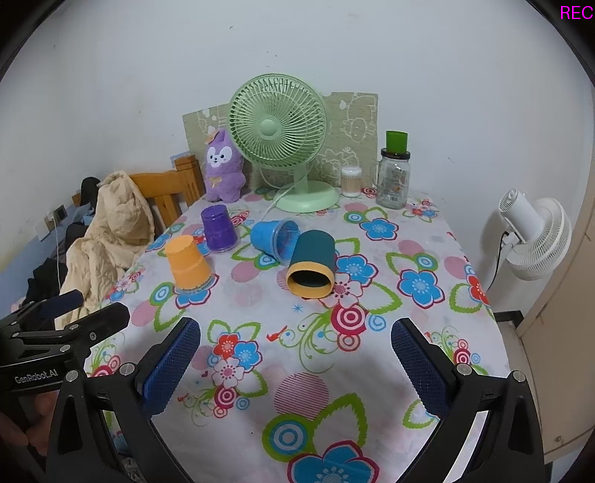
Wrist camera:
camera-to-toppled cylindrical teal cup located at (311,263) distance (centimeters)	30.0
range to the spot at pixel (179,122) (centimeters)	59.5
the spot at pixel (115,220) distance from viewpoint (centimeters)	60.2
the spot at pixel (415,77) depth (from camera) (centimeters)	41.0
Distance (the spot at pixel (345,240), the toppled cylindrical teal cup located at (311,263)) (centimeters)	15.6
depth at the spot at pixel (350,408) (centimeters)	19.6
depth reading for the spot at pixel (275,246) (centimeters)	36.4
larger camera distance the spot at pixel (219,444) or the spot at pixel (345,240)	spot at pixel (345,240)
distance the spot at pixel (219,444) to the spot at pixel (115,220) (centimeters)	76.2
